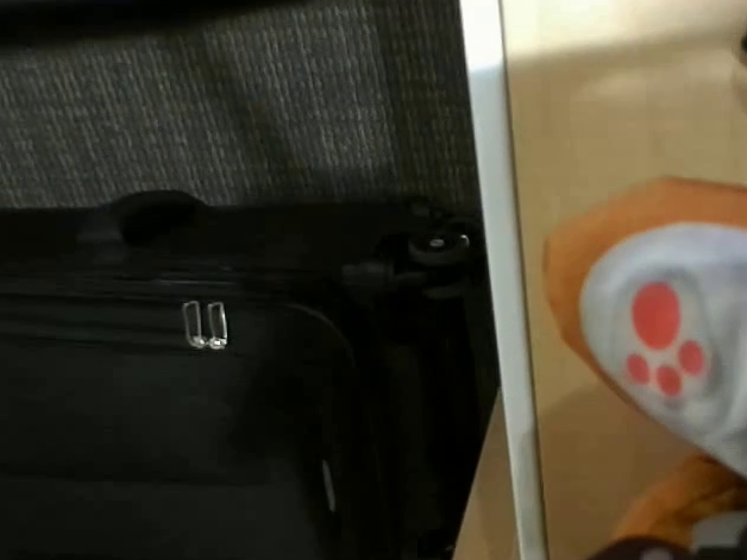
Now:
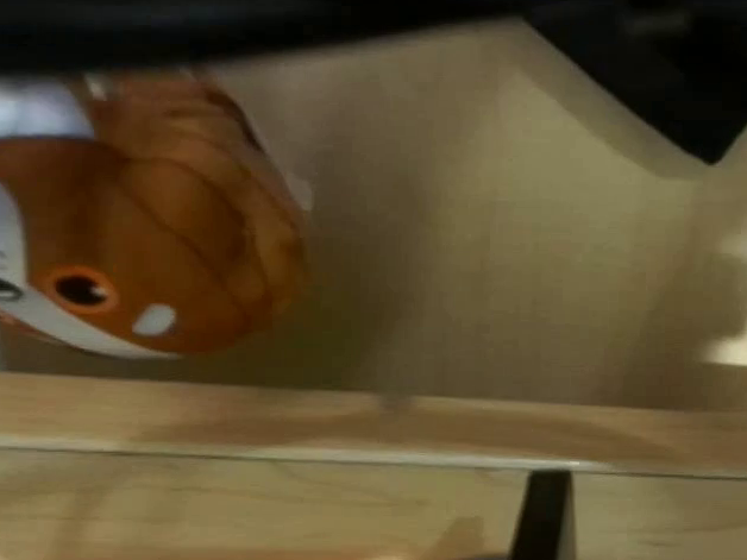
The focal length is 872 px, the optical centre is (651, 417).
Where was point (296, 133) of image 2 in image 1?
out of view
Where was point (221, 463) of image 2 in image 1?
out of view
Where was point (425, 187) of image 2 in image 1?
out of view
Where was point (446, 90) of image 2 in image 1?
out of view
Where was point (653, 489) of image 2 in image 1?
out of view
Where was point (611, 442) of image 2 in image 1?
out of view
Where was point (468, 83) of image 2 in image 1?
out of view
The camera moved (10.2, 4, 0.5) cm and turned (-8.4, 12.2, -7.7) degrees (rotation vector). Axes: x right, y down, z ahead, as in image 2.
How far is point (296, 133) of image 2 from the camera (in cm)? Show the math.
In image 1: out of view, so can't triangulate
Estimated depth: about 23.5 cm
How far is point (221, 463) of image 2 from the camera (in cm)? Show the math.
In image 1: out of view, so can't triangulate
Estimated depth: about 20.7 cm
